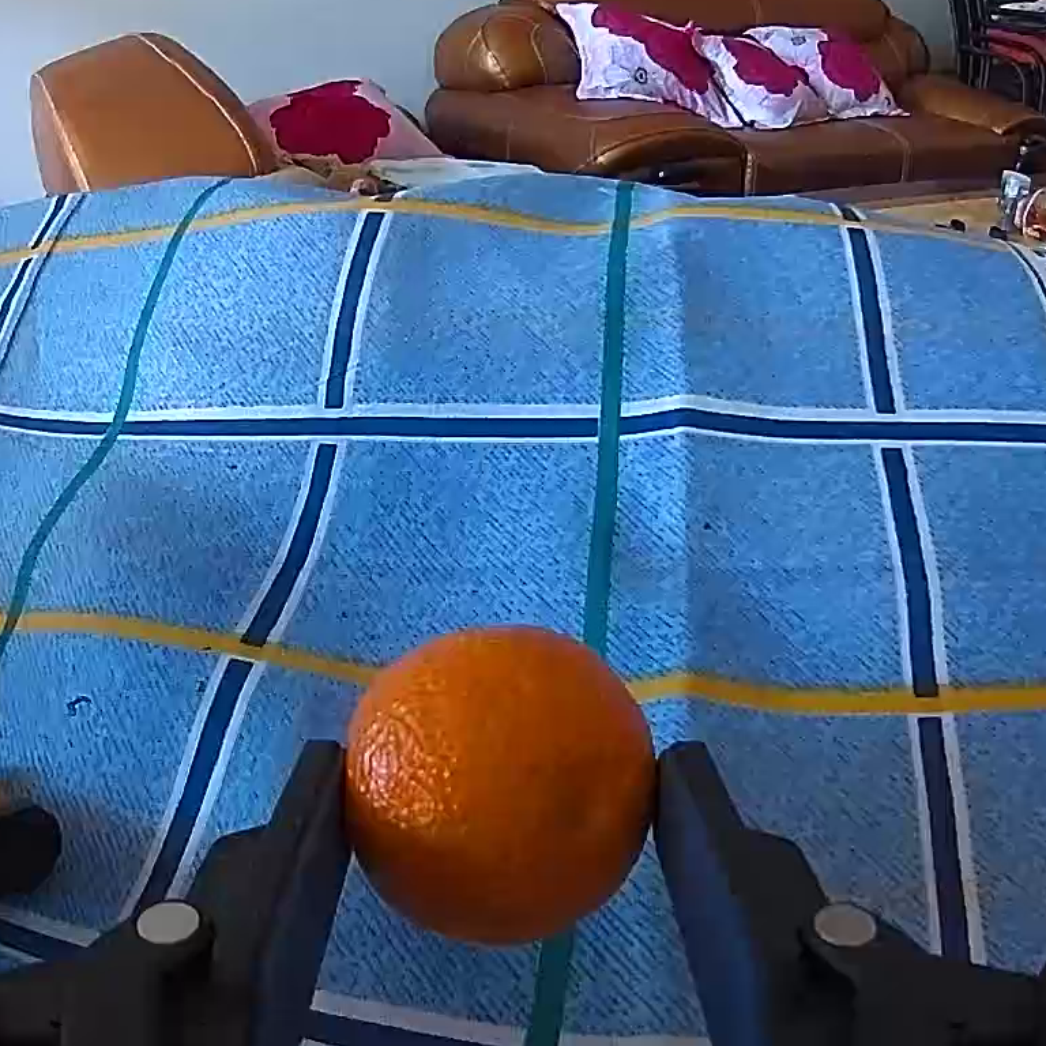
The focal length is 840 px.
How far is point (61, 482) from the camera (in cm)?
23.8
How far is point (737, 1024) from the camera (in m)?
0.070
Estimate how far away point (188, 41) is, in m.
1.965
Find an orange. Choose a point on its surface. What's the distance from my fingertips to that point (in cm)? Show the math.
Where the fingertips would meet: pixel (505, 777), depth ≈ 12.9 cm
Orange: pixel (500, 755), depth ≈ 10.4 cm
Ahead = object depth - fingertip depth = 10.4 - 12.9 = -2.5 cm
Right of the fingertips ≈ -0.1 cm
Down from the fingertips ≈ -1.0 cm
Straight-line distance = √(ahead² + right² + down²) = √((-2.5)² + (-0.1)² + (-1.0)²) = 2.7 cm
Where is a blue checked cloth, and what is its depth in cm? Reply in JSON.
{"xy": [932, 559], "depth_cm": 18.7}
